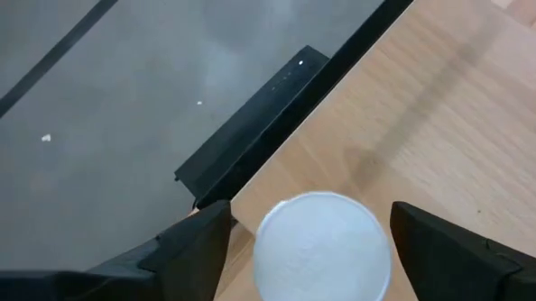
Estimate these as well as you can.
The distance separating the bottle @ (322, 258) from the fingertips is 0.023 meters.
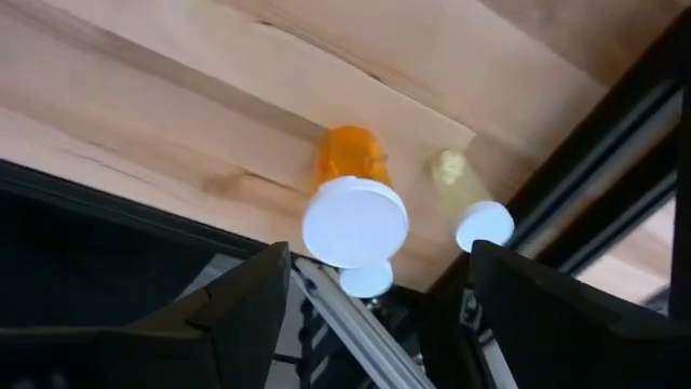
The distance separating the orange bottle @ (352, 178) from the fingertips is 0.041 meters.
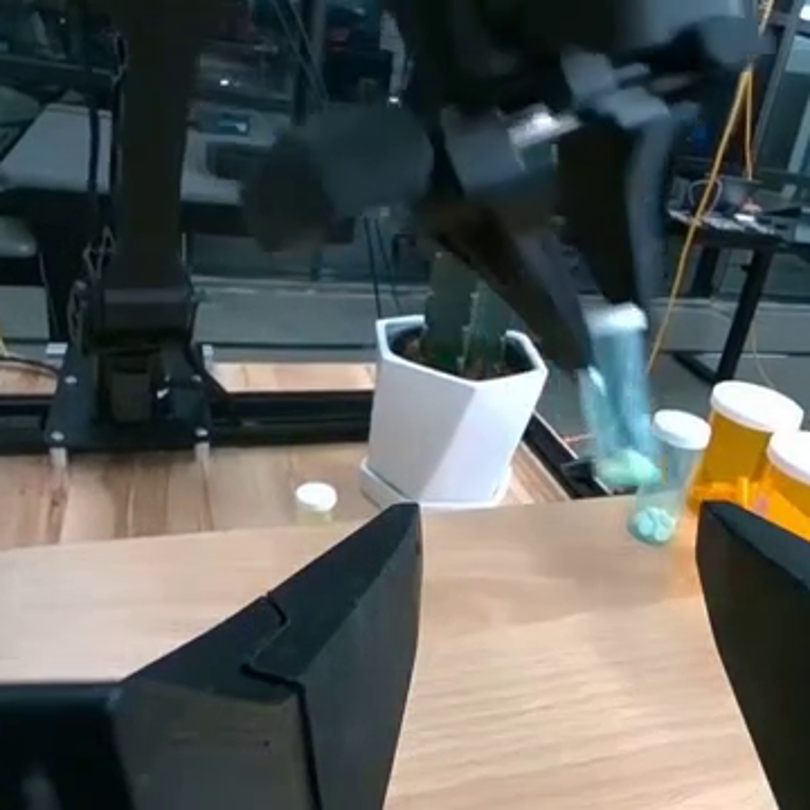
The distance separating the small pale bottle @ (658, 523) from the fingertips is 0.254 meters.
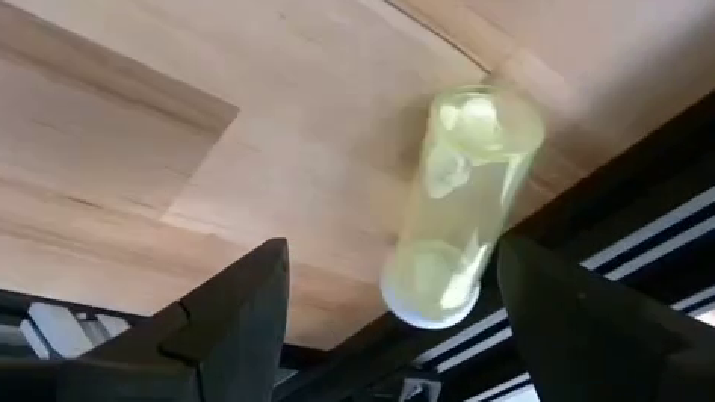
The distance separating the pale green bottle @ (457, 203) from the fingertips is 0.018 meters.
